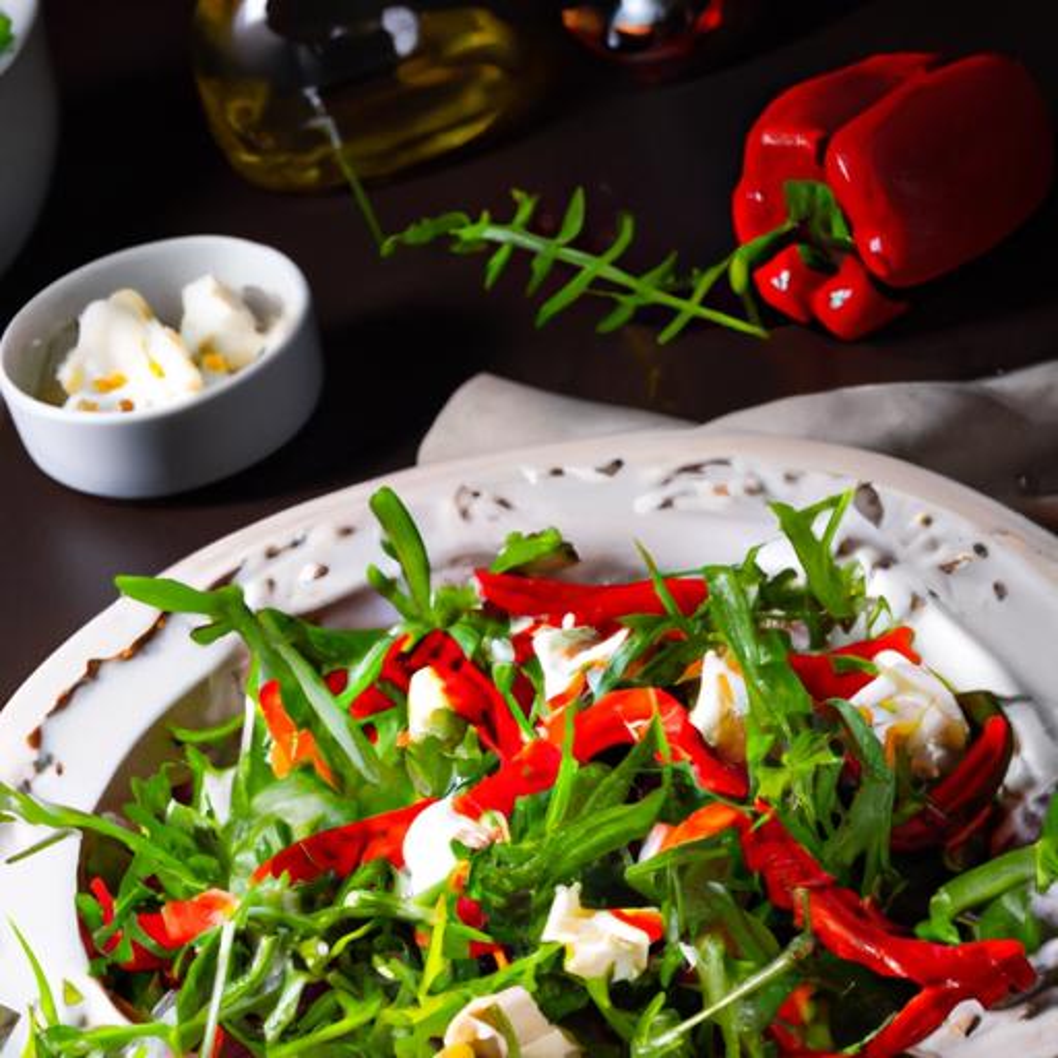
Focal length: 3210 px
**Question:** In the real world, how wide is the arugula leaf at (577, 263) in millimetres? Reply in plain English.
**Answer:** The width across the arugula leaf at (577, 263) works out to 40 mm.

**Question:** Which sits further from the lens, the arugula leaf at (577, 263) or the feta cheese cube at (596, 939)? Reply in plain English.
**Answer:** Given the feta cheese cube at (596, 939) and the arugula leaf at (577, 263), the farther one from the lens is the arugula leaf.

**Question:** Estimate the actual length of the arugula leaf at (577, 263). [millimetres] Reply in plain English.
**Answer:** The estimate for the length of the arugula leaf at (577, 263) is 102 mm.

